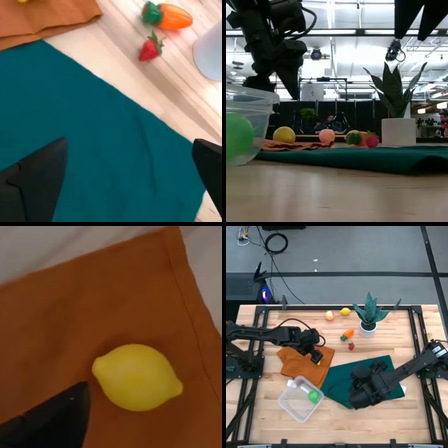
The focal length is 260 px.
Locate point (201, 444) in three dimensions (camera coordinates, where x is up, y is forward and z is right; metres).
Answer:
(-0.082, 0.184, 0.069)

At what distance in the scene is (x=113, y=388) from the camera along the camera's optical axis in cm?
16.0

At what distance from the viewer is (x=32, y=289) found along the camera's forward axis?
180mm

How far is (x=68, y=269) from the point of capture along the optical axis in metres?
0.184

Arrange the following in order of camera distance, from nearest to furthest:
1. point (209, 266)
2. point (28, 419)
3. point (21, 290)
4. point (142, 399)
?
point (28, 419)
point (142, 399)
point (21, 290)
point (209, 266)

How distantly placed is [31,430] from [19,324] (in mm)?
121

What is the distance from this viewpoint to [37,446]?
2.65 inches

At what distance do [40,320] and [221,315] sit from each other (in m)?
0.139

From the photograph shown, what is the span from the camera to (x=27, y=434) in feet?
0.213

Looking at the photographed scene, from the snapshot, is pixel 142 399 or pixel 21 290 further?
pixel 21 290

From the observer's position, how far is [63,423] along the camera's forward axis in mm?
82

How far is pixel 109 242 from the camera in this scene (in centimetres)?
19.2

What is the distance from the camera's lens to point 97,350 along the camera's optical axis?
0.598 ft

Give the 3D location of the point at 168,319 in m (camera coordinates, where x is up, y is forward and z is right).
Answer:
(0.013, 0.190, 0.043)

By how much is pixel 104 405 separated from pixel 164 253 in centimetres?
11.9

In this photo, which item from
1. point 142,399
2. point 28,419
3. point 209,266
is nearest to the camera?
point 28,419

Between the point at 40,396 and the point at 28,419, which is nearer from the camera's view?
the point at 28,419

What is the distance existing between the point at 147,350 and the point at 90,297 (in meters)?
0.056

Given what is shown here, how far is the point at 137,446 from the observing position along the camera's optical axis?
0.181m

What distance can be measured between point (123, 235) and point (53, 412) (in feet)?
0.499

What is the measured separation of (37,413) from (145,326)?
0.122 meters

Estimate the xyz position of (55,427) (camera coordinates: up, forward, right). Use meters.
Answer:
(-0.026, 0.076, -0.016)
